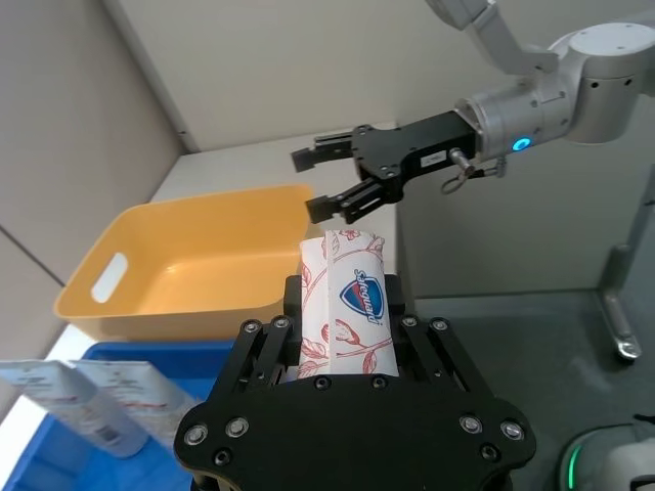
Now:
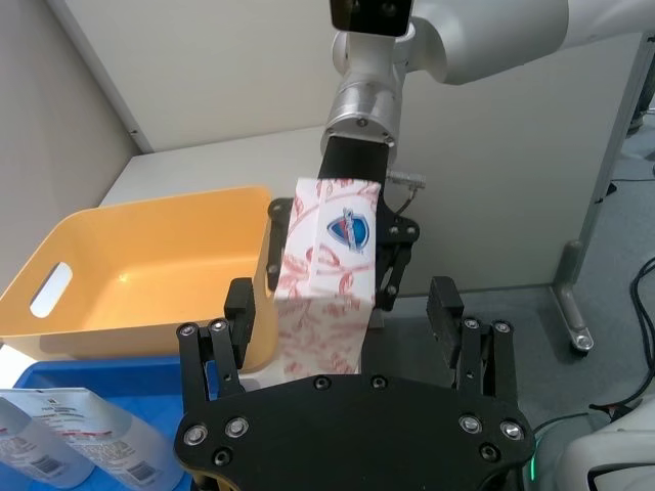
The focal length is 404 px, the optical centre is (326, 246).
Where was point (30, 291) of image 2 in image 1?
[92, 277]
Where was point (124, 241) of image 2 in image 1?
[174, 235]
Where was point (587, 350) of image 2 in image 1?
[634, 358]
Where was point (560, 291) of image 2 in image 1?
[605, 296]
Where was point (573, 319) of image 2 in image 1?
[618, 326]
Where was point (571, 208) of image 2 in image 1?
[618, 210]
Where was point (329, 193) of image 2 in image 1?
moved
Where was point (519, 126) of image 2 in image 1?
hidden
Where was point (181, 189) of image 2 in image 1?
[225, 187]
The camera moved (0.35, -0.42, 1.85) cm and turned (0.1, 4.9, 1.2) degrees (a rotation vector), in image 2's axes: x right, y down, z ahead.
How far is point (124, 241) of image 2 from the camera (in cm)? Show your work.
In image 1: (174, 235)
Lens distortion: small
With the camera's turn undone = (174, 235) rotated by (-0.1, -4.9, -1.2) degrees = (133, 239)
Shift in x = 133 - 124 = 9 px, too small to triangulate
Estimated depth ≈ 51.9 cm
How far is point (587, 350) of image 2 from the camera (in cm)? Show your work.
In image 1: (634, 358)
Lens distortion: small
With the camera's turn undone = (634, 358) rotated by (-0.1, -4.9, -1.2) degrees = (585, 346)
Shift in y = 346 - 350 = -4 px, too small to triangulate
Estimated depth ≈ 116.7 cm
